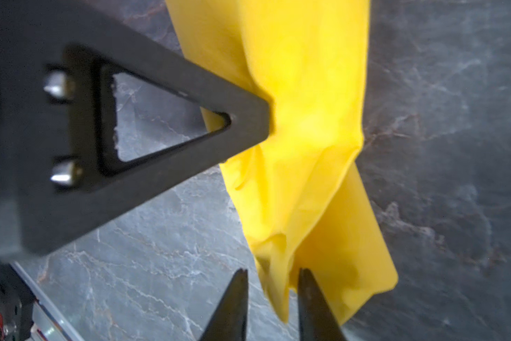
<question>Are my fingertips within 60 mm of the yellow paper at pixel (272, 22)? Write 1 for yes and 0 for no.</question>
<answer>0</answer>
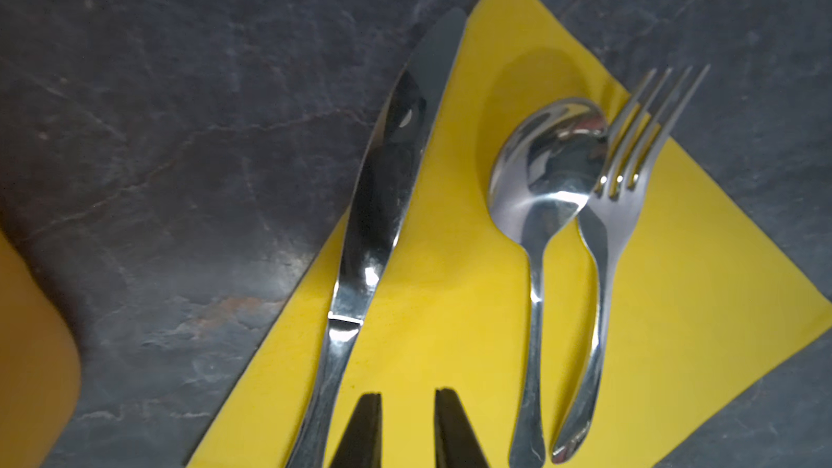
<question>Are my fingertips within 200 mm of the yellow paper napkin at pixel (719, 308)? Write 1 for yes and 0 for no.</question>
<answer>1</answer>
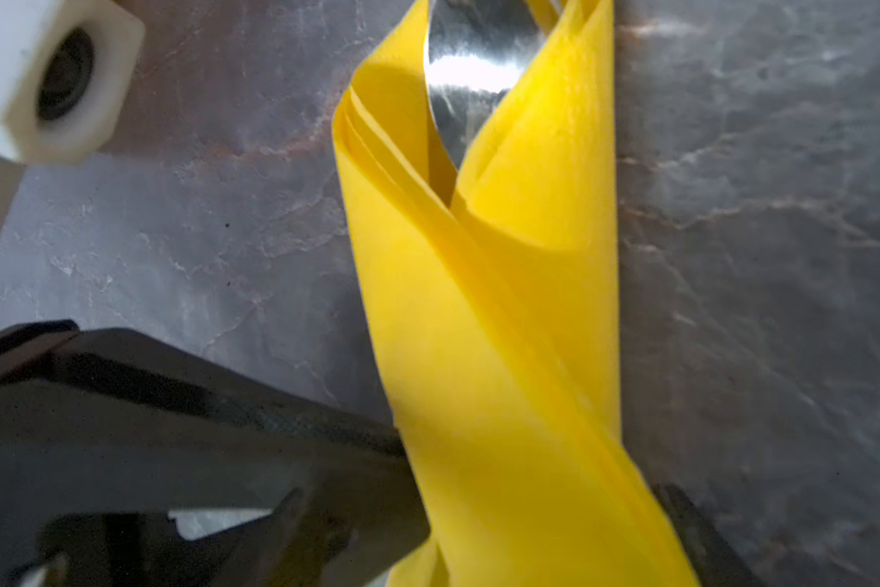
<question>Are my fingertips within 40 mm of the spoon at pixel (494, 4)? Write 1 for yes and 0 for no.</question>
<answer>0</answer>
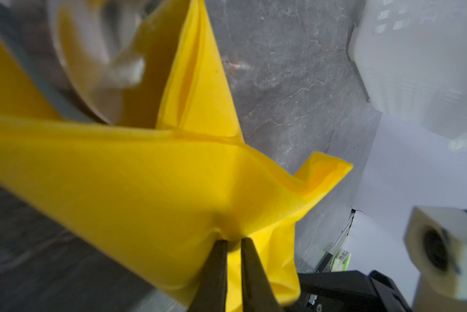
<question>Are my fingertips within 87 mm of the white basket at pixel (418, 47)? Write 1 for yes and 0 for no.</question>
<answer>0</answer>
